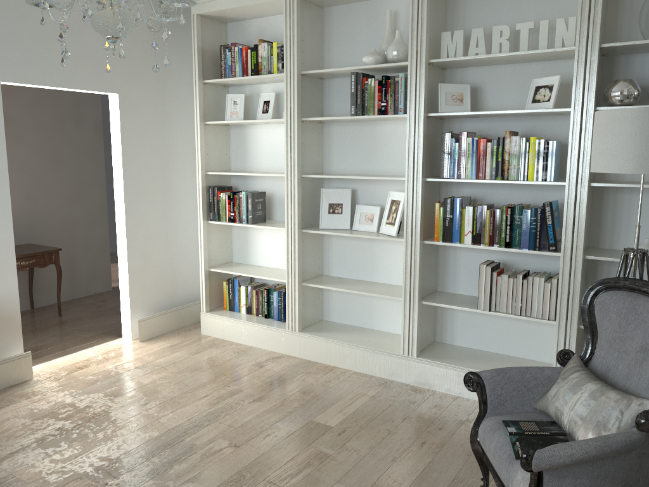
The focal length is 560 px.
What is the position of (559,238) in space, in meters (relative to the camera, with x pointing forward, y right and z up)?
(3.33, 1.39, 0.03)

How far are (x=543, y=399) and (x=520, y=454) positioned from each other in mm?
361

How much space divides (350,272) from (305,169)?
88cm

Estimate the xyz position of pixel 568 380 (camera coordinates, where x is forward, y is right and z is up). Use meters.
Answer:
(2.34, 1.01, -0.57)

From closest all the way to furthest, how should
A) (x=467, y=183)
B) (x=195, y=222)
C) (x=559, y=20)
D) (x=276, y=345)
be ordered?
(x=559, y=20) → (x=467, y=183) → (x=276, y=345) → (x=195, y=222)

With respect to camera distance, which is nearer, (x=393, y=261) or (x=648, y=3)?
(x=648, y=3)

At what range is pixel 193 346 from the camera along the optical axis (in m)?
4.55

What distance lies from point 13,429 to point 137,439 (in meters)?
0.74

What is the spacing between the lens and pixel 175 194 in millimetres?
4962

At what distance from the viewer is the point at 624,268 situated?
103 inches

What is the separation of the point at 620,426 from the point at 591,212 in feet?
5.54

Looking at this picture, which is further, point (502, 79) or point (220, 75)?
point (220, 75)

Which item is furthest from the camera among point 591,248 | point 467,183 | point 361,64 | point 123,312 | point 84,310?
point 84,310

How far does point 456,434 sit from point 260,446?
109 centimetres

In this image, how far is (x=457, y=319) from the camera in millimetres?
3980

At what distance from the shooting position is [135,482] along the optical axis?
2678 mm

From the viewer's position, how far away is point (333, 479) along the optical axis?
2710 mm

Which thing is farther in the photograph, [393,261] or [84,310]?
[84,310]

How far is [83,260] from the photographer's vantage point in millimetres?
6077

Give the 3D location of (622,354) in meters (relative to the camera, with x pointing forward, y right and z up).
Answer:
(2.29, 1.21, -0.45)

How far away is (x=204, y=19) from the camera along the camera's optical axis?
14.9 feet

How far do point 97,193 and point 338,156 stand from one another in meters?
3.16

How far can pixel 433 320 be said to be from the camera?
405cm
